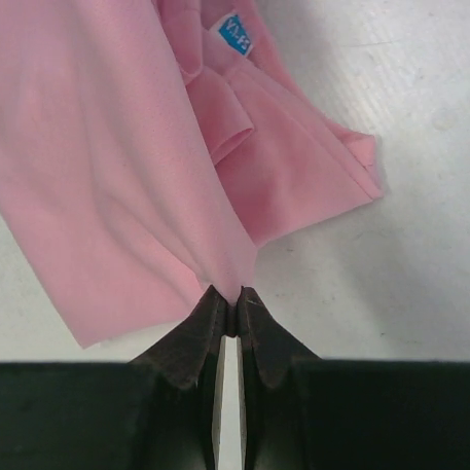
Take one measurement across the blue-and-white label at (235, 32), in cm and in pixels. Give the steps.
Actual size ~ 2.2 cm
Opposite edges: (221, 19), (252, 46)
Apparent size = sqrt((252 - 221)**2 + (46 - 19)**2) = 41 px
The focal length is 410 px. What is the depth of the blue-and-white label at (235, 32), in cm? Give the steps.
Depth = focal length * actual size / apparent size = 410 * 2.2 / 41 = 22.0 cm
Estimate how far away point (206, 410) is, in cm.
6.6
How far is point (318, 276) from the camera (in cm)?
23.1
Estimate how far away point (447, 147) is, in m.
0.20
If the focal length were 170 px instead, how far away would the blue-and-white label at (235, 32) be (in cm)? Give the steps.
Depth = focal length * actual size / apparent size = 170 * 2.2 / 41 = 9.1 cm
